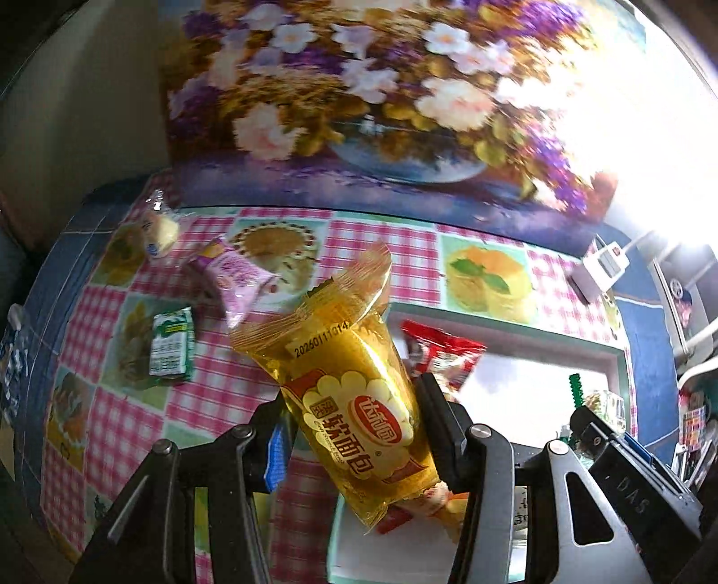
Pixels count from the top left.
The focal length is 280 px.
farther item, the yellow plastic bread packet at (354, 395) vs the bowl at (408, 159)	The bowl
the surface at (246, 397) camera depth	21.4 cm
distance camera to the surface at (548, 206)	26.0 cm
